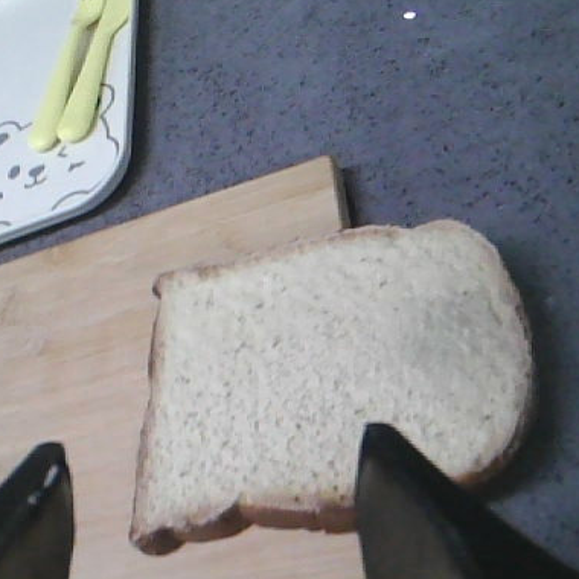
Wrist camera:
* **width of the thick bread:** 0.134 meters
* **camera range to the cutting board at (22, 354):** 0.353 meters
